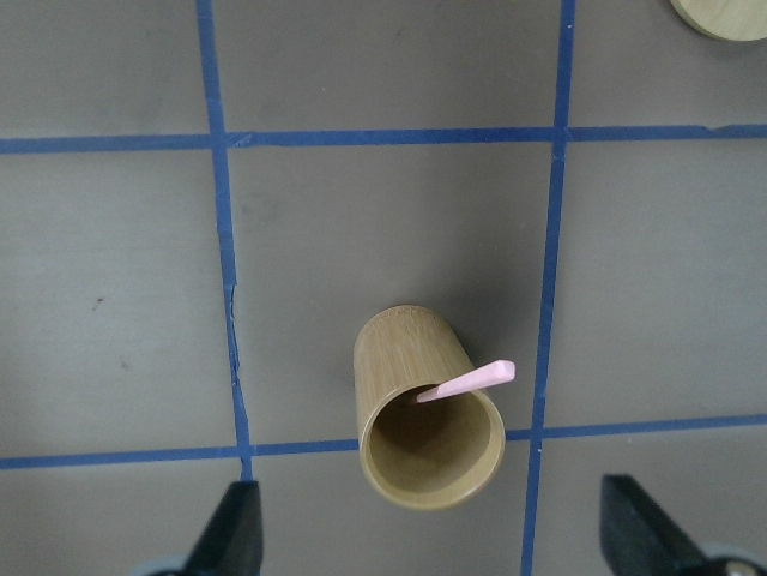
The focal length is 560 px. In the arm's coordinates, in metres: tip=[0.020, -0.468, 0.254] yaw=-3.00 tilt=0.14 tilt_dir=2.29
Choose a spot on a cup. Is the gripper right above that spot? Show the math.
Cup: at (429, 455)
Spot straight below the gripper: (375, 288)
Error right in the image ≈ 0.028 m
Error up in the image ≈ -0.095 m
Image right, in the arm's axes = (cos(yaw), sin(yaw)) = (cos(-3.00), sin(-3.00)) = (-0.990, -0.141)
Image up, in the arm's axes = (-sin(yaw), cos(yaw)) = (0.141, -0.990)
Move = error right · image right + error up · image up = 0.028 · (-0.990, -0.141) + (-0.095) · (0.141, -0.990) = (-0.041, 0.090) m
Goal = tip + move = (0.020, -0.468) + (-0.041, 0.090) = (-0.021, -0.378) m
Distance to move = √((-0.041)² + 0.090²) = 0.099 m
Lined up (within 0.02 m)? 0.099 ≥ 0.02, so no
